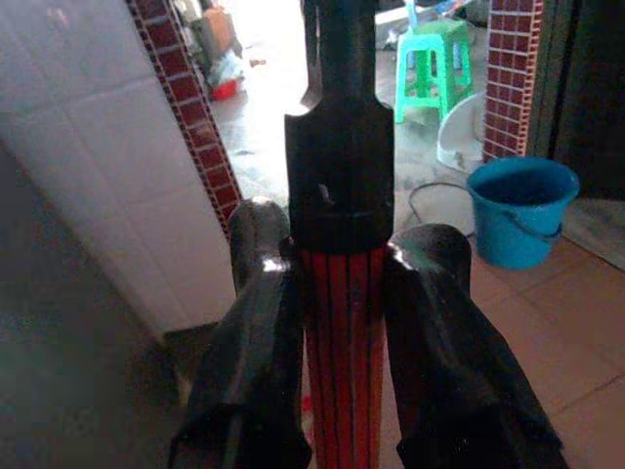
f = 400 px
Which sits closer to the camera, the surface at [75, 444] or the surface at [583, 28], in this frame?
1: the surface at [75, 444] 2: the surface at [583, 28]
1
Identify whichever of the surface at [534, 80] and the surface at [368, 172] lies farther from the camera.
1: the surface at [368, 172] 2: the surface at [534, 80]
2
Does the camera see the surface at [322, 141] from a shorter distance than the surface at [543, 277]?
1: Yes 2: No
1
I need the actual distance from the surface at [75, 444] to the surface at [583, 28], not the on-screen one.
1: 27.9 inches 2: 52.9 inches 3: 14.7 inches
2
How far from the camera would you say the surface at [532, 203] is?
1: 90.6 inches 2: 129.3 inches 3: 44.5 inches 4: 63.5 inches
3
